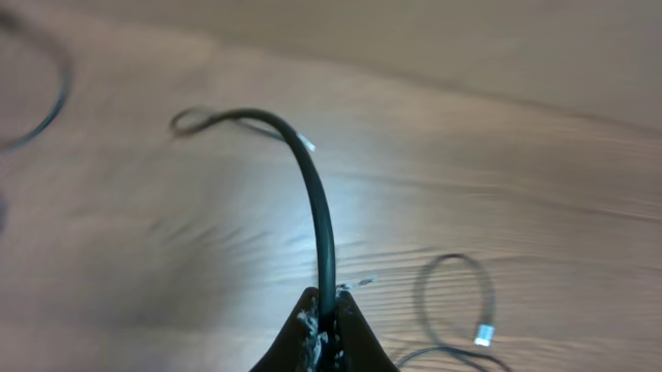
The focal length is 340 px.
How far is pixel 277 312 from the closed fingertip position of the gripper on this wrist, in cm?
34.6

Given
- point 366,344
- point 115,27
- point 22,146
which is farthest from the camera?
point 115,27

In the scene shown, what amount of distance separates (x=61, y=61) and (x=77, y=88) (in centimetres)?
3.8

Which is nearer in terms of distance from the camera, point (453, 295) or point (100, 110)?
point (100, 110)

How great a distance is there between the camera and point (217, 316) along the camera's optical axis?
0.40 metres

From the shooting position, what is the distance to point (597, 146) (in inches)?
23.32

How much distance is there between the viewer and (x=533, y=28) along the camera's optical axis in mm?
393

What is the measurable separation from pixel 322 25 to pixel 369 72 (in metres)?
0.11

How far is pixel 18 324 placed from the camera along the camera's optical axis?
34.7 centimetres

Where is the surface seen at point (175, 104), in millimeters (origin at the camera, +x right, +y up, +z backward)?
(-199, 104, -424)

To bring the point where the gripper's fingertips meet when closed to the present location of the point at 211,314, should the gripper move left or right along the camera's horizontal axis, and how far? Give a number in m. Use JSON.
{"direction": "left", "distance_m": 0.141}

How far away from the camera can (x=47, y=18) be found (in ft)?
1.33

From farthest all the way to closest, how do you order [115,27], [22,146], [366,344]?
1. [115,27]
2. [22,146]
3. [366,344]

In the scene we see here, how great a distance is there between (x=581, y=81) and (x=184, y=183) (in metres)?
0.57

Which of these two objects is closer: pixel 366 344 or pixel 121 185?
pixel 366 344

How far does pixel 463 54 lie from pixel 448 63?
0.091 ft

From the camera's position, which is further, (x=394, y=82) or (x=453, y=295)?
(x=394, y=82)

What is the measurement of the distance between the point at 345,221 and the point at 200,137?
0.22m

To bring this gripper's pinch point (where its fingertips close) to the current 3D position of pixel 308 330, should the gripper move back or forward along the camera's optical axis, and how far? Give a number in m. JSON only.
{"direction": "back", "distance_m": 0.027}

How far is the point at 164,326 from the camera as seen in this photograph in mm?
379

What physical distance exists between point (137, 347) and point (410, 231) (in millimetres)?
362

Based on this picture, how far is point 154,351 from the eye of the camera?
1.222 ft

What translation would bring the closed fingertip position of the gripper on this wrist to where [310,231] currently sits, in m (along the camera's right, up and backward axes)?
(-0.027, -0.025, -0.344)

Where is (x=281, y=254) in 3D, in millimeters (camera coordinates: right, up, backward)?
(-64, -86, -426)

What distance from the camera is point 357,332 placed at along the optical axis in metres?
0.07

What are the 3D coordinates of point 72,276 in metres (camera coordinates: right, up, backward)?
(-0.285, -0.099, -0.366)

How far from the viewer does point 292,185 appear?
0.44 metres
